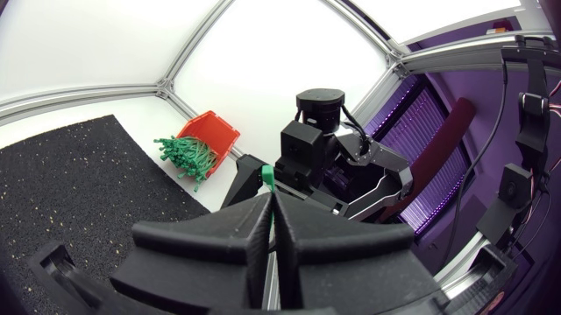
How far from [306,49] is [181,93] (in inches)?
22.13

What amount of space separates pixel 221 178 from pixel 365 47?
0.748m

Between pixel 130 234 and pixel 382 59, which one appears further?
pixel 382 59

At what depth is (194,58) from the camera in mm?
756

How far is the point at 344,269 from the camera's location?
0.035m

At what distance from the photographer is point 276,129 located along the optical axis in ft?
2.630

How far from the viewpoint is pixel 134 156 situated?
0.406m

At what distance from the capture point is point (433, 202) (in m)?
2.466

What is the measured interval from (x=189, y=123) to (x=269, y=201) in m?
0.490

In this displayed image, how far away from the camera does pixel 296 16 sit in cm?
67.9

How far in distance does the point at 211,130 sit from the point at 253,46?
1.219ft

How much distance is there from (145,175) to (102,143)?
0.139 metres

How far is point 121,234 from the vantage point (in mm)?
242

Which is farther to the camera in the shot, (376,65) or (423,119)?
(423,119)

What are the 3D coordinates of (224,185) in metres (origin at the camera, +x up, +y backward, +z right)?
(-0.137, -0.618, -0.152)

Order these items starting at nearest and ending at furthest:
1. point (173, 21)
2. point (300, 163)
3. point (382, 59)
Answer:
point (300, 163), point (173, 21), point (382, 59)

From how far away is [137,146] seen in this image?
0.435 meters

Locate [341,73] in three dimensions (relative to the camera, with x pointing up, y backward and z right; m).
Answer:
(0.273, -0.722, 0.275)

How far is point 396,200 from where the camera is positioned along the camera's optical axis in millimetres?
391

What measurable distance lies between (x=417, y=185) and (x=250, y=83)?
221.4 centimetres

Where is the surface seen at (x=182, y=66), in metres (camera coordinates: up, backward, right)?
(0.337, -0.766, -0.393)

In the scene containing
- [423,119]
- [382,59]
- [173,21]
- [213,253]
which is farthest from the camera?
[423,119]

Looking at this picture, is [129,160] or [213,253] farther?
[129,160]
